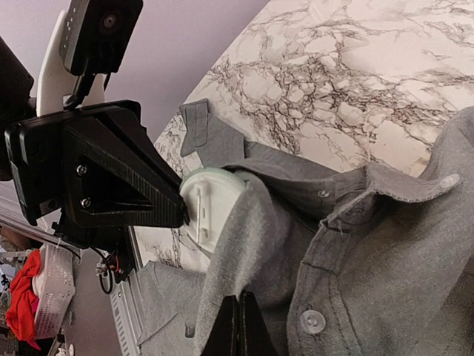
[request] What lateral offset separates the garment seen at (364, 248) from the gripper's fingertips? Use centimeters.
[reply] About 10.2 cm to the right.
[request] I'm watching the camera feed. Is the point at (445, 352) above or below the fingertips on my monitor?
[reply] The point at (445, 352) appears below the fingertips in the 2D image.
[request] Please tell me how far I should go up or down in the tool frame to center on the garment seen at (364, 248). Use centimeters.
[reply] Go 3.8 cm down.
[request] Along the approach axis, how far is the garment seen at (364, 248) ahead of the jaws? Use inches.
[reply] Still 2.7 in.
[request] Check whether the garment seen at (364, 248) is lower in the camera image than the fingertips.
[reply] No.
